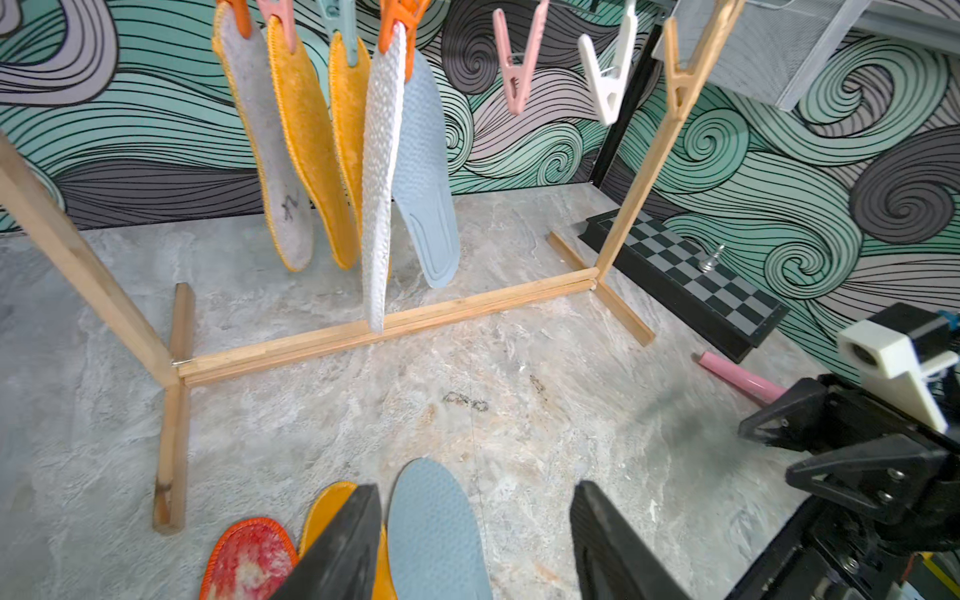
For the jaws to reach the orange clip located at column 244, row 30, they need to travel 6.4 in left, 5.7 in up and 9.1 in forward.
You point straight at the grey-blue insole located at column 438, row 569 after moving 1.2 in left and 9.3 in down.
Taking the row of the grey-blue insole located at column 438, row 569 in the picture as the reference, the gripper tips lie above it.
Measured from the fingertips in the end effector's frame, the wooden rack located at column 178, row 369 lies 11.6 in left, 4.6 in down and 8.2 in forward.
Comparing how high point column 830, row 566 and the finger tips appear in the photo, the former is lower.
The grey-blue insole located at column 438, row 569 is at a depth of 11.5 in.
